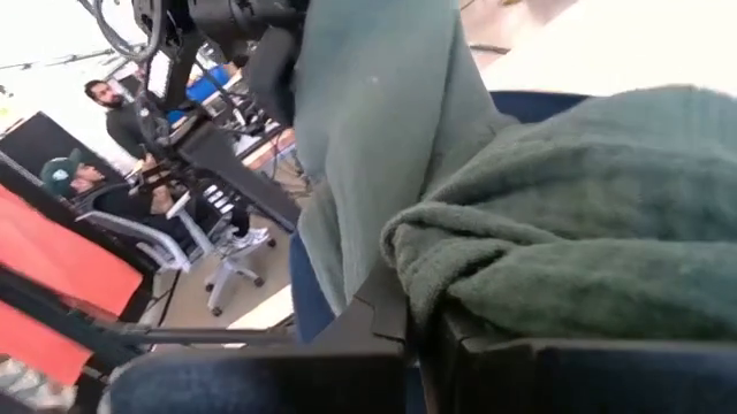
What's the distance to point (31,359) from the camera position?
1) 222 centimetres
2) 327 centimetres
1

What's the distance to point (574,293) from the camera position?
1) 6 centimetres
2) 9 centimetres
1

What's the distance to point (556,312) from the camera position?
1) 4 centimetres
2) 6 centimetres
2

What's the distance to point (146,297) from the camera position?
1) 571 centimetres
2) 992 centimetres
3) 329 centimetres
3

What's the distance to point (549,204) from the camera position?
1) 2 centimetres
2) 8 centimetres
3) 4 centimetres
2

